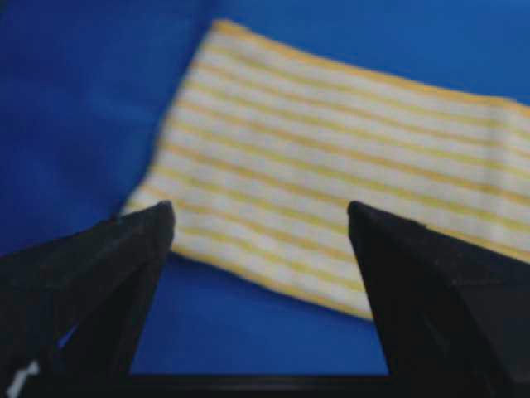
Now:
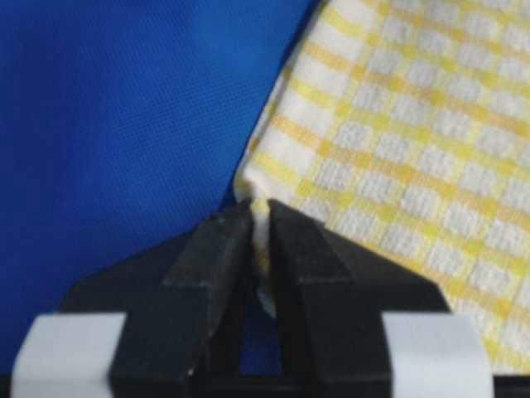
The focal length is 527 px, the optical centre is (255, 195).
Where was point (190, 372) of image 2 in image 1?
on the gripper
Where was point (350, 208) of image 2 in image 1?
[185, 196]
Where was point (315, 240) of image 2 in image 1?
on the gripper
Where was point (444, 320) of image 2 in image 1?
moved
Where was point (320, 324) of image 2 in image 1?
on the gripper
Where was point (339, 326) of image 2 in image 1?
on the gripper
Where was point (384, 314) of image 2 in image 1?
on the gripper
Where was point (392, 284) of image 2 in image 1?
on the gripper
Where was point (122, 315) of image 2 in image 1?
on the gripper
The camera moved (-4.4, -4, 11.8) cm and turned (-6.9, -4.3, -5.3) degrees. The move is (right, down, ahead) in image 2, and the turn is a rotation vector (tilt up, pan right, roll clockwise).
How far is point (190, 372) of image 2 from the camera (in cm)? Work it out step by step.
Match in image 1: it moves with the camera, so can't triangulate
Estimated depth ≈ 7.2 cm
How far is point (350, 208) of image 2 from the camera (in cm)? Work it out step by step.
Match in image 1: (185, 196)
Lens distortion: small
Without the rotation = (185, 196) rotated by (6.9, 4.3, 5.3) degrees = (228, 128)
Parallax in x = 228 - 350 = -122 px
Pixels from centre = 228 - 255 = -27 px
Depth = (focal length × move right - pixels from centre × move ahead) / parallax = (527 × (-4.4) - (-27) × 11.8) / (-122) = (-2318.8 - (-318.6)) / (-122) = -2000.2 / (-122) = 16.4 cm
